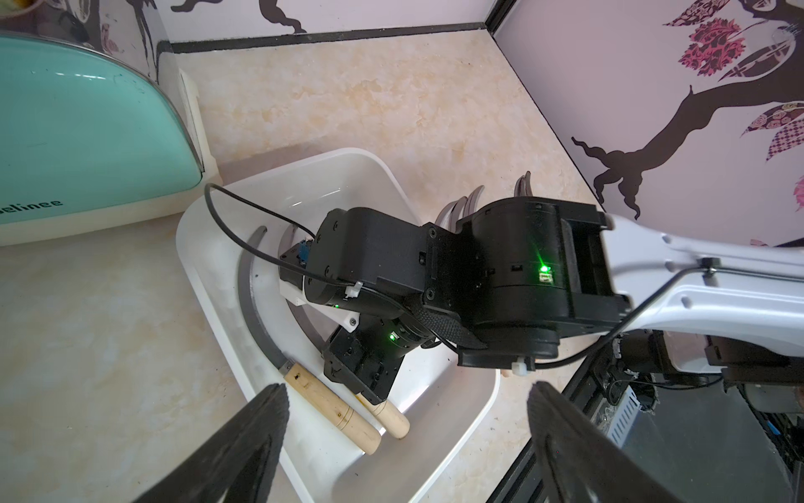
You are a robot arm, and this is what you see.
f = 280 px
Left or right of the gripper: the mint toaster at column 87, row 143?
Pretty sure it's left.
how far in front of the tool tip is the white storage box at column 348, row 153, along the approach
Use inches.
Looks like 12.3 inches.
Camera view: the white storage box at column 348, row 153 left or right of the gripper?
From what I can see, left.
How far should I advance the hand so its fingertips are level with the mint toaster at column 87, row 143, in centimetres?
That'd be 15.7 centimetres.
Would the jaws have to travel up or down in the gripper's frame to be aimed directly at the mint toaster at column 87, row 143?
The gripper should go up.
